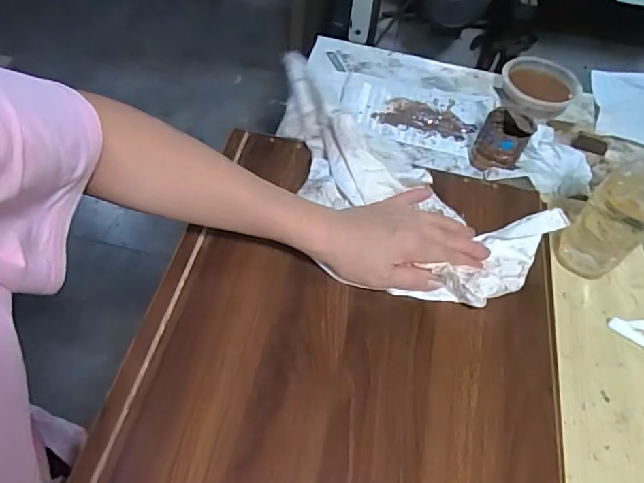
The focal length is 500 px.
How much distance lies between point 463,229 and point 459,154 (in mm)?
299

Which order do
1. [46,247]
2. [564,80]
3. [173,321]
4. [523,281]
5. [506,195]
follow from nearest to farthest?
1. [46,247]
2. [173,321]
3. [523,281]
4. [506,195]
5. [564,80]

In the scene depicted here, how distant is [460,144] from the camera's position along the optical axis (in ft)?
2.53

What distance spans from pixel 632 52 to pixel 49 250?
179.6 centimetres

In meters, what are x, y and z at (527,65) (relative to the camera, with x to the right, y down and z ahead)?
(0.352, -0.302, 0.863)

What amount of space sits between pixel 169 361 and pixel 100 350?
1167 mm

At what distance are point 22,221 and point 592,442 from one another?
0.55 meters

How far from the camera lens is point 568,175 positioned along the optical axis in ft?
2.41

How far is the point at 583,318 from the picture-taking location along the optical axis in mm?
589

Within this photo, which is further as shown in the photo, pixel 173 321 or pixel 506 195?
pixel 506 195

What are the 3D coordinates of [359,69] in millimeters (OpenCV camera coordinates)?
(65, -298, 868)

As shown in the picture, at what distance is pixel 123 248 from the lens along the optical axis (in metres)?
1.61

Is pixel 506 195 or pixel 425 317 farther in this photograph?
pixel 506 195

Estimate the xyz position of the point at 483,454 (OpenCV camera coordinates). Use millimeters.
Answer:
(125, 165, 389)

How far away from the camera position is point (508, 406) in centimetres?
41.1

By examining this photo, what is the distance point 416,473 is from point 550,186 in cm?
51.5

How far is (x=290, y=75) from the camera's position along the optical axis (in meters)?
0.62

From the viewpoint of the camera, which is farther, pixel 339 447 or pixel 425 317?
pixel 425 317

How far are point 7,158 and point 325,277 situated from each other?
0.901 ft

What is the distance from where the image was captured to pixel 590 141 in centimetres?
79.3

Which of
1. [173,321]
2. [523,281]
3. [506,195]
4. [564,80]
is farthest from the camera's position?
[564,80]

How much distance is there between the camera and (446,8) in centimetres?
125.2

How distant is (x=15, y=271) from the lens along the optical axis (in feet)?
1.01
